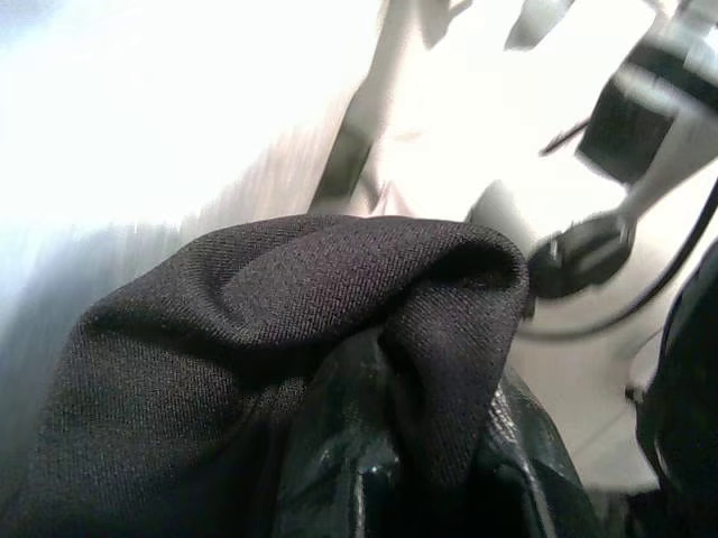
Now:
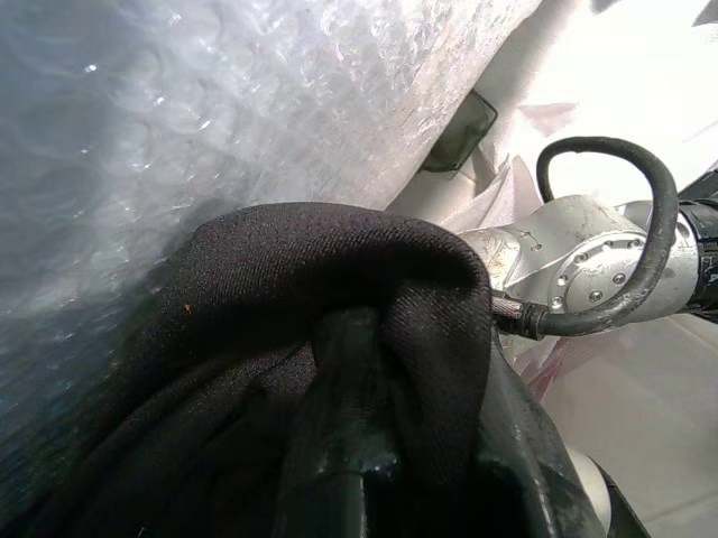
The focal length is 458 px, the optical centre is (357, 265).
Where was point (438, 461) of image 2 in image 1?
on the gripper
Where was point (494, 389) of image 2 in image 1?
on the gripper
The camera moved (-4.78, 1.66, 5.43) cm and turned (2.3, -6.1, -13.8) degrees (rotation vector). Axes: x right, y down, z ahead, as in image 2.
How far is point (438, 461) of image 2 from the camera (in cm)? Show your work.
Same point in image 1: it moves with the camera, so can't triangulate
Depth ≈ 5.6 cm
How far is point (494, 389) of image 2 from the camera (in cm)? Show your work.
Same point in image 1: it moves with the camera, so can't triangulate
Depth ≈ 6.1 cm
